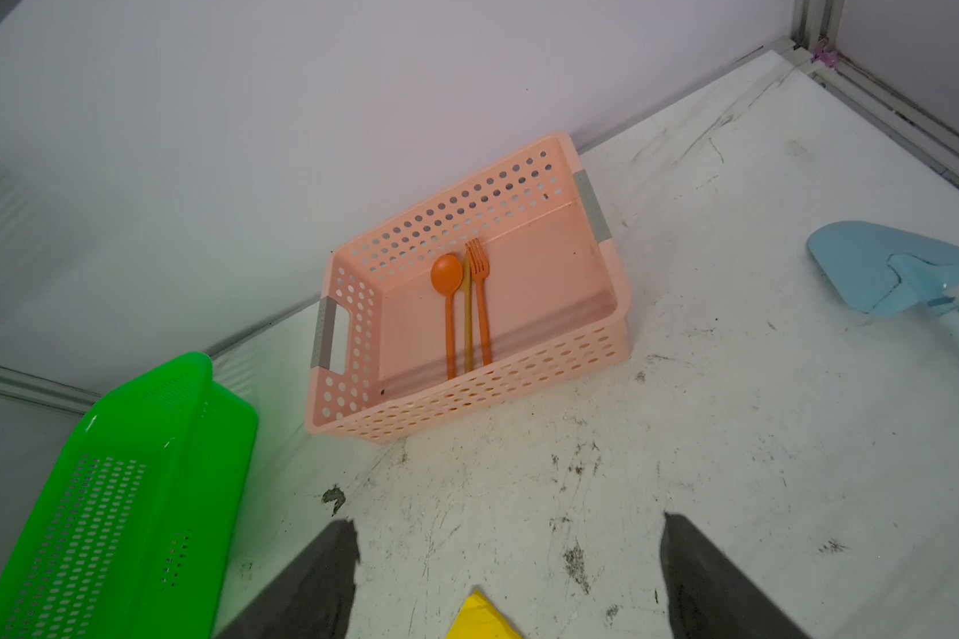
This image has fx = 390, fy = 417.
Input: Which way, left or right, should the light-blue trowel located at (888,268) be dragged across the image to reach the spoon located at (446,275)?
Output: Left.
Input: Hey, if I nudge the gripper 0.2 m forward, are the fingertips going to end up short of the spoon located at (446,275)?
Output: Yes.
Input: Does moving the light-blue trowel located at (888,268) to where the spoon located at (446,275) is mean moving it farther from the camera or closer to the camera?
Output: Farther.
